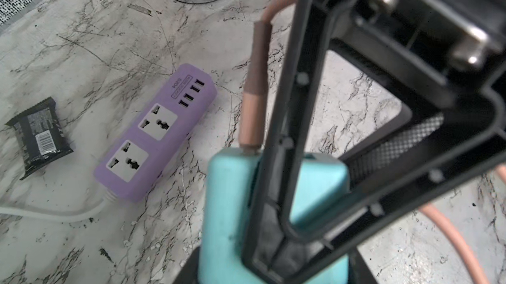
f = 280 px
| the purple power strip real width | 5.6 centimeters |
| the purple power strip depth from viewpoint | 28.4 centimeters |
